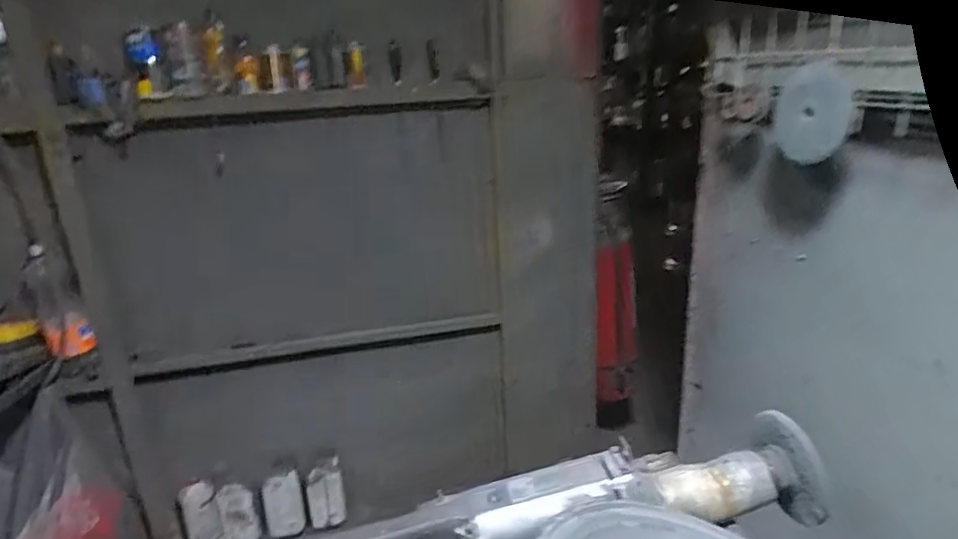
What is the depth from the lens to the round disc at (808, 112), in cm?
72.0
